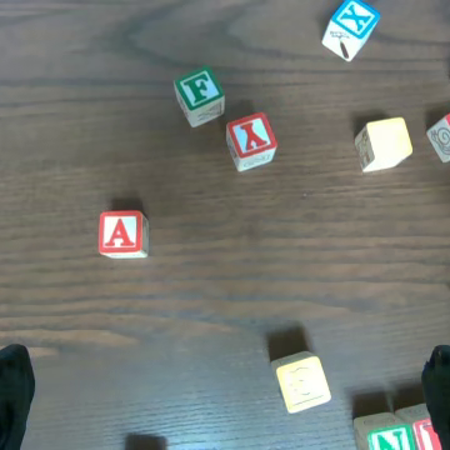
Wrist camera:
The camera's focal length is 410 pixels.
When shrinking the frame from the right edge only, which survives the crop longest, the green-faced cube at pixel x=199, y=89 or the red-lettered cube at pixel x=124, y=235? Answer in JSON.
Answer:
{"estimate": "the red-lettered cube"}
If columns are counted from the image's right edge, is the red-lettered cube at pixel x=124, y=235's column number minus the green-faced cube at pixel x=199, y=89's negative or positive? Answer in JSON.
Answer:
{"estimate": "positive"}
